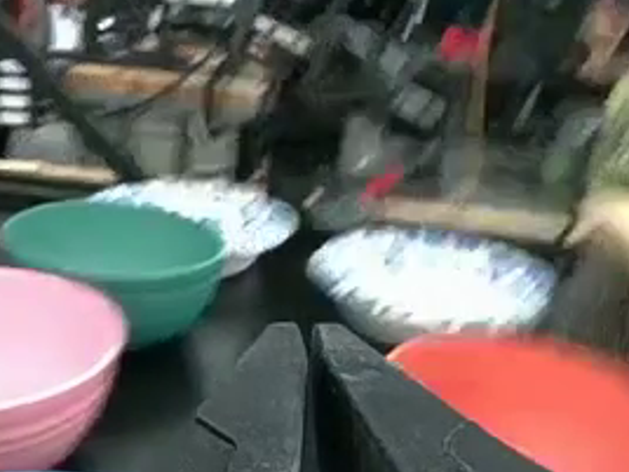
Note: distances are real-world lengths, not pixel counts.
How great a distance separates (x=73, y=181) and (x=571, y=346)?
21.84 inches

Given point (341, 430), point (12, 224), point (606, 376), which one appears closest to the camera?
point (341, 430)

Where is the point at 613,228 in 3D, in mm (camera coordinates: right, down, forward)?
(155, -4, 414)

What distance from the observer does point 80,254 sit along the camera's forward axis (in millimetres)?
585

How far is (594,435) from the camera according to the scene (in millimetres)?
405

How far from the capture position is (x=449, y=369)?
0.43 metres

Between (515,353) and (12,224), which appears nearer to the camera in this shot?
(515,353)

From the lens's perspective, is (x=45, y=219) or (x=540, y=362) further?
(x=45, y=219)

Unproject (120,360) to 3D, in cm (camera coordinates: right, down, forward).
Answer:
(-13.2, 8.4, 51.0)

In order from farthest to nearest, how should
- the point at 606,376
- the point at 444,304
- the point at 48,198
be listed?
the point at 48,198 > the point at 444,304 > the point at 606,376

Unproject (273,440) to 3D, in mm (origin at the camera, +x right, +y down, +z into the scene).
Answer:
(-4, 19, 72)

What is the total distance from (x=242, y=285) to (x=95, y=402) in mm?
312

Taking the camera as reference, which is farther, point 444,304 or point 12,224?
point 444,304

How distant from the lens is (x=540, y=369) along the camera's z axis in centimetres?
43.1

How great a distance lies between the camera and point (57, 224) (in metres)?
0.57

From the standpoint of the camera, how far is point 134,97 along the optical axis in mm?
2261

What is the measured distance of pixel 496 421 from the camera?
434mm

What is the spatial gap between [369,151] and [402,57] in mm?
227

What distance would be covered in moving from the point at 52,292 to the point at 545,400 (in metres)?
0.28

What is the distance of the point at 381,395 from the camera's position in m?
0.08

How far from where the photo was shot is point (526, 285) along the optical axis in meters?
0.68

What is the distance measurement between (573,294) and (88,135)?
1.651 feet

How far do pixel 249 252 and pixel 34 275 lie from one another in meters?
0.27
